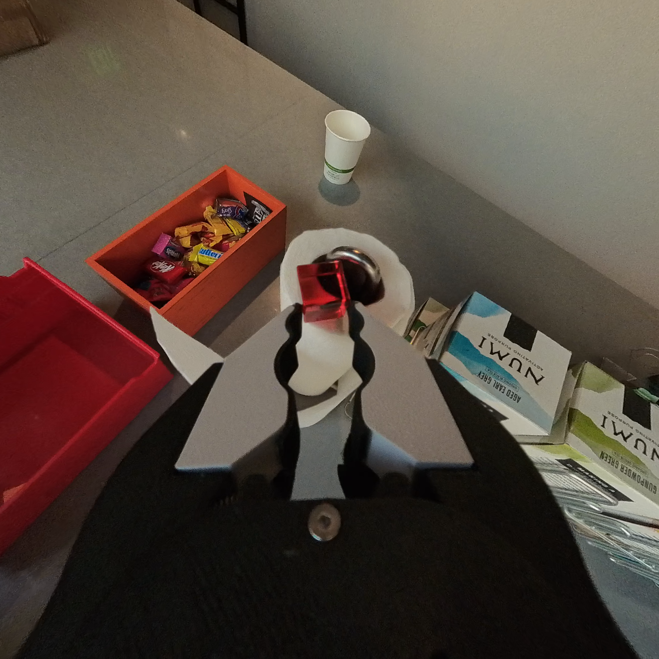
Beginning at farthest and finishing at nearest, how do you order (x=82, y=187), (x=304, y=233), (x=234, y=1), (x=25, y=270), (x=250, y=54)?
(x=234, y=1), (x=250, y=54), (x=82, y=187), (x=25, y=270), (x=304, y=233)

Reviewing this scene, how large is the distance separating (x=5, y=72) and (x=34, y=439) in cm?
77.4

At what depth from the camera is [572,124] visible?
1.483 m

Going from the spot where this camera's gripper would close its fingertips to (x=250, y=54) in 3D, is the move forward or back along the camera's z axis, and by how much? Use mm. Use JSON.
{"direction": "forward", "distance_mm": 598}

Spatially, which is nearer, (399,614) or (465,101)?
(399,614)

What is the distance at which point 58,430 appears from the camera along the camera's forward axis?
35.9 centimetres

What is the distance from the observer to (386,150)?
2.274ft

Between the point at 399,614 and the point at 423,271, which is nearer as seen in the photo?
the point at 399,614

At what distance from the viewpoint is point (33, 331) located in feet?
1.266

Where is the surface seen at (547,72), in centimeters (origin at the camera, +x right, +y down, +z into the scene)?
(110.5, -130.3, 140.0)

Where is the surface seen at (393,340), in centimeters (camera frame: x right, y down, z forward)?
(2.4, 0.4, 10.5)

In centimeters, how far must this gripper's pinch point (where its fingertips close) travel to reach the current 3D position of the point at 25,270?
42.2

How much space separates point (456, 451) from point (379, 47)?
2.467 meters

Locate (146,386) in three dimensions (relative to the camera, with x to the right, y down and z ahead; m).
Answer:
(-0.230, 0.072, 0.346)

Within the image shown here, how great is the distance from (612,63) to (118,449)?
228.0 centimetres

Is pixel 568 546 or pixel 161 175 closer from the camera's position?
pixel 568 546

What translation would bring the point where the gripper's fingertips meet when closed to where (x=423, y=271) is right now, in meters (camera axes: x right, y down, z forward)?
(0.195, -0.106, 0.415)

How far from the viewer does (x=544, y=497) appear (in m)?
0.058

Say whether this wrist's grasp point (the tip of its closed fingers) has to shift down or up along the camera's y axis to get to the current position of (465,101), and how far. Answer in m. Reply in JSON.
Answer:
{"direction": "up", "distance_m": 1.371}

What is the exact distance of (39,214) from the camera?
1.544ft

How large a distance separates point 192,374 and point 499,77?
7.195 feet

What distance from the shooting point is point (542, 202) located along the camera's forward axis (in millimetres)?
629

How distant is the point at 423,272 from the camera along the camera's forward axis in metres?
0.567

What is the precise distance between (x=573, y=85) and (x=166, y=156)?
1.960m

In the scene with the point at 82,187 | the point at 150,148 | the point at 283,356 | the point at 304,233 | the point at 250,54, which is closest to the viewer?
the point at 283,356

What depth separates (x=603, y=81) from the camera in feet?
4.326

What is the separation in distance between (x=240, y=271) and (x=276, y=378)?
391 mm
